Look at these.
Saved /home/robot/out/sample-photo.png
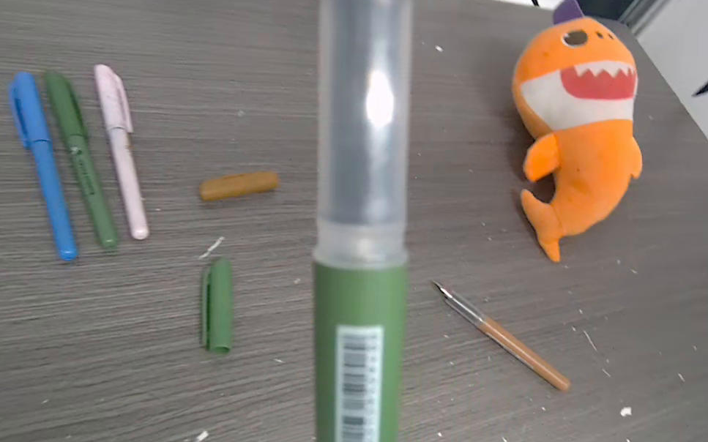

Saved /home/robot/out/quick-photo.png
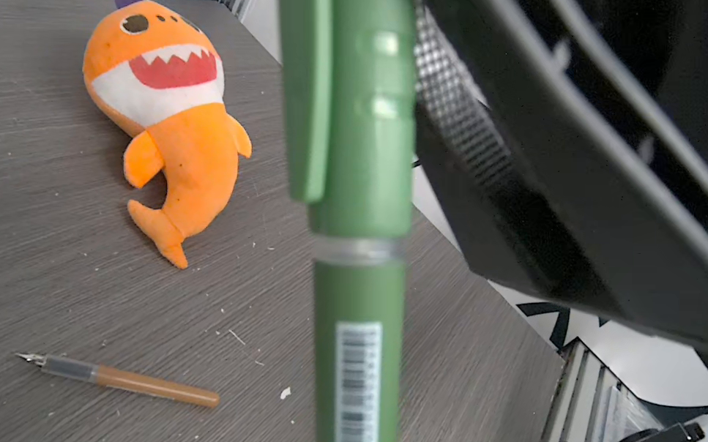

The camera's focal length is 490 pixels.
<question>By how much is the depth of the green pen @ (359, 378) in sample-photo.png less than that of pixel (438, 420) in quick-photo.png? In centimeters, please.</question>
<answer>38.7 centimeters</answer>
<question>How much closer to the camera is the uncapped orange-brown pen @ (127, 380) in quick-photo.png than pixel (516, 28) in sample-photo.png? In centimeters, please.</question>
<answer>35.9 centimeters</answer>
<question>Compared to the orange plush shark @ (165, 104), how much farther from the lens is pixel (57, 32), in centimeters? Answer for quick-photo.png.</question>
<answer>9.8 centimeters</answer>
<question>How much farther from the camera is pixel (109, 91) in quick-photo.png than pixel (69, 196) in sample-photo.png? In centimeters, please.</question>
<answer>10.4 centimeters</answer>
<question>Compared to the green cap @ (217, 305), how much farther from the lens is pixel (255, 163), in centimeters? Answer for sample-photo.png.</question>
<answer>8.7 centimeters</answer>
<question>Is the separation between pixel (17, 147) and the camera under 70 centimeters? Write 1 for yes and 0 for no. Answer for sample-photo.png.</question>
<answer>1</answer>
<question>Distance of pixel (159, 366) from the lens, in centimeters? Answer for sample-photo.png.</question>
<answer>27.9 centimeters</answer>
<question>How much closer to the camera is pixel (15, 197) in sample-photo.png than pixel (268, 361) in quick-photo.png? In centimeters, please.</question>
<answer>8.2 centimeters</answer>
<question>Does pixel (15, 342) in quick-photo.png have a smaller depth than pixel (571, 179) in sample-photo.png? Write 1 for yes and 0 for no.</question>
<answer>1</answer>
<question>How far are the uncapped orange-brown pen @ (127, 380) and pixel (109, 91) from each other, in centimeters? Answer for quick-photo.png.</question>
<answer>23.7 centimeters</answer>
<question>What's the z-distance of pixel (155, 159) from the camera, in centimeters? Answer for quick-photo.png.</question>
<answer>42.9 centimeters</answer>
